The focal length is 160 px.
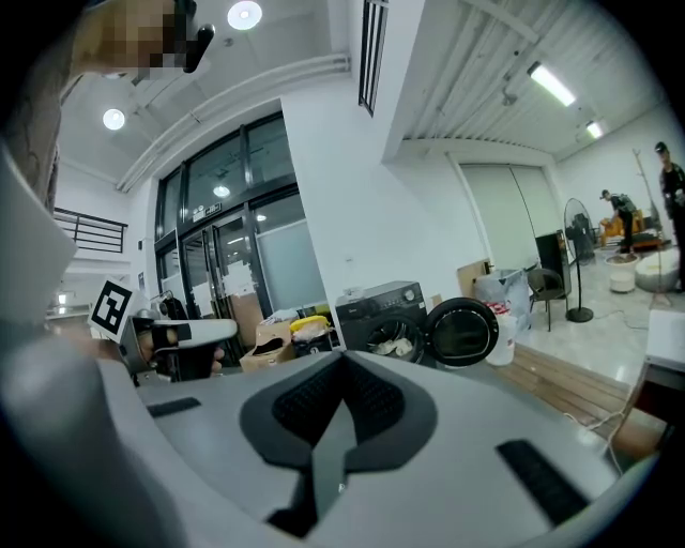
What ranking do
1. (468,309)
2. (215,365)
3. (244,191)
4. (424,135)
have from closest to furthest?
(215,365), (468,309), (424,135), (244,191)

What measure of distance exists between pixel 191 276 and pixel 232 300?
1.09 m

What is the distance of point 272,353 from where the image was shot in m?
1.42

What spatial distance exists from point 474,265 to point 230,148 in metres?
4.78

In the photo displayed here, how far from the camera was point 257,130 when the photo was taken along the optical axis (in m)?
2.47

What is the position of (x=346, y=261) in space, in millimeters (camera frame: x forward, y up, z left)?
(1891, 109, -57)

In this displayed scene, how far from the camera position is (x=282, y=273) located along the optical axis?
7.425ft

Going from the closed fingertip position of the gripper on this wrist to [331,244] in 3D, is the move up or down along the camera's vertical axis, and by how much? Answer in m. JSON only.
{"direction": "up", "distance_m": 0.368}

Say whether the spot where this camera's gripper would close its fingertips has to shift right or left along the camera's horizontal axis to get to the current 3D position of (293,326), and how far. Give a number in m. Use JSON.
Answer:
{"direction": "left", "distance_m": 0.478}

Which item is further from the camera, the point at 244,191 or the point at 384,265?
the point at 244,191

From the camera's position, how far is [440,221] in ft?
6.13

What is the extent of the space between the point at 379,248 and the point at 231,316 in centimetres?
247.0

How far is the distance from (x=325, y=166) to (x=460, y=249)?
2.11 meters

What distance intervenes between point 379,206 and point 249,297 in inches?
88.61

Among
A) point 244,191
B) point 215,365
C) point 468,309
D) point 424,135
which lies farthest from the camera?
point 244,191

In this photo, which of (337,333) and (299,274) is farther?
(299,274)

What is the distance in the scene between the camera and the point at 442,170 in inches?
74.48

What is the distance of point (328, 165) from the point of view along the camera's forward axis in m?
1.92

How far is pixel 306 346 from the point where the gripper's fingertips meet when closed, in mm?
1591

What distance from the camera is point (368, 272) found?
188.3cm

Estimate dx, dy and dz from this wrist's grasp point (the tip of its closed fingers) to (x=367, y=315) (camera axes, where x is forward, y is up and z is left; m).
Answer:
(0.890, -0.229, -0.174)

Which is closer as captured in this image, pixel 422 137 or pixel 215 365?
pixel 215 365

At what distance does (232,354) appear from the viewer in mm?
2188

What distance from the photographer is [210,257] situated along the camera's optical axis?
225.7 cm

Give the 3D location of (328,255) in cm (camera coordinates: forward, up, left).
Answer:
(189.5, 18.6, 15.9)

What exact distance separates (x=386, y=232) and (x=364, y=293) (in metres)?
1.02

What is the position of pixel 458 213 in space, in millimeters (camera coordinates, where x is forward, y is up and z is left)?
(1870, 794, -1618)
